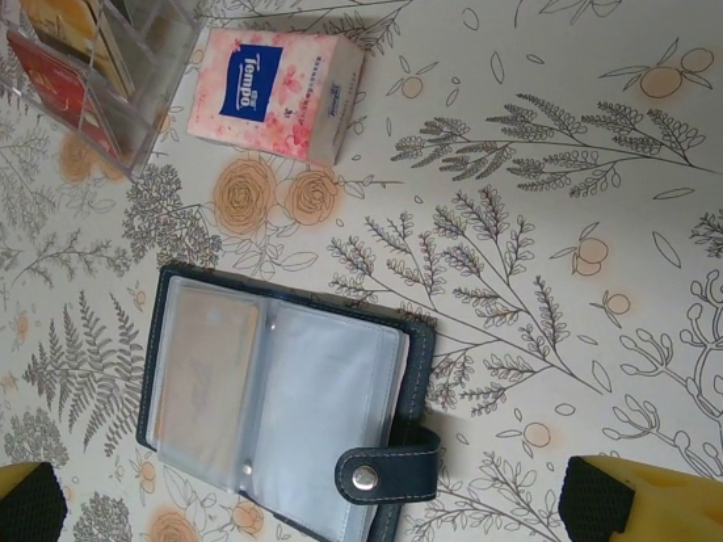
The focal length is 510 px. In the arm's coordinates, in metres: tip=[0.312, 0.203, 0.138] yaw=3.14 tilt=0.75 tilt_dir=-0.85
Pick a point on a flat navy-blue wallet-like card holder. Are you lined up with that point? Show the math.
Flat navy-blue wallet-like card holder: at (318, 420)
Spot straight below the gripper: (479, 403)
Gap right in the picture ≈ -0.066 m
Gap up in the picture ≈ -0.008 m
Picture right, in the arm's axes = (cos(yaw), sin(yaw)) = (cos(3.14), sin(3.14)) = (-1.000, 0.002)
Picture up, in the arm's axes = (-sin(yaw), cos(yaw)) = (-0.002, -1.000)
Move = gap right × picture right + gap up × picture up = -0.066 × (-1.000, 0.002) + (-0.008) × (-0.002, -1.000) = (0.066, 0.008) m
Goal = tip + move = (0.312, 0.203) + (0.066, 0.008) = (0.378, 0.211) m
Length of the move = √(0.066² + 0.008²) = 0.066 m
Lined up (within 0.02 m)? 0.066 ≥ 0.02, so no
